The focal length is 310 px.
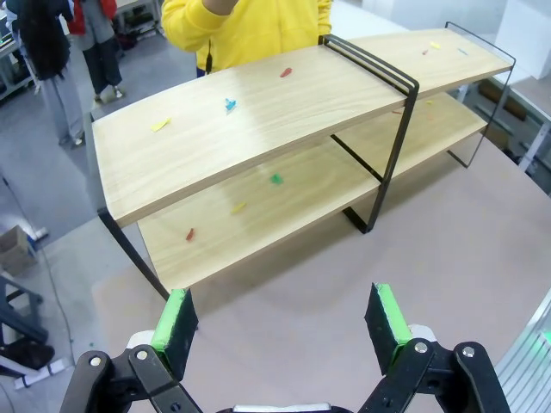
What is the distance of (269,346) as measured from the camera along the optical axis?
1.698ft

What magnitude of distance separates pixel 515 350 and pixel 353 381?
1.663ft

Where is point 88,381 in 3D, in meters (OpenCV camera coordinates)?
(-0.058, 0.053, 0.074)

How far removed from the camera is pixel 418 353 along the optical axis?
8.7cm

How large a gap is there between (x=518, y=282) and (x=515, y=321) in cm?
10.1

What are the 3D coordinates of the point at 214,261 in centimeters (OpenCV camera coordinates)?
(-9.0, 7.3, 44.5)

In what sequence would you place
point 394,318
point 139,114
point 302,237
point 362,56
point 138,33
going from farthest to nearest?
point 138,33, point 302,237, point 362,56, point 139,114, point 394,318

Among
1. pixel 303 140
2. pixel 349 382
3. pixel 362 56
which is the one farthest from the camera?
pixel 349 382

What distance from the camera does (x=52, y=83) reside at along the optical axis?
6.243 ft

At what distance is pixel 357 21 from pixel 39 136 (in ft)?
9.85

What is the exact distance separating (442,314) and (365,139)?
0.39 meters

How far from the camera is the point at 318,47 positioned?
476mm

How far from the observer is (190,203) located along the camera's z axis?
0.51m

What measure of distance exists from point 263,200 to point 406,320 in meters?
0.35

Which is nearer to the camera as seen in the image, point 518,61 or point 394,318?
point 394,318

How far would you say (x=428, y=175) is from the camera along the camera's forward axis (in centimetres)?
75.5

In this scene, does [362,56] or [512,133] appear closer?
[362,56]

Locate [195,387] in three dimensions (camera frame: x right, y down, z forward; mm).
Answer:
(-140, 306, 470)

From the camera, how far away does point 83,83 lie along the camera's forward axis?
286.0cm

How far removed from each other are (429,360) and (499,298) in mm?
649

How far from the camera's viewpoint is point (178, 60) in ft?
10.10

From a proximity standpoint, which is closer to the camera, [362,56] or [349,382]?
[362,56]

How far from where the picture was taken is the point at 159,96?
0.40 m
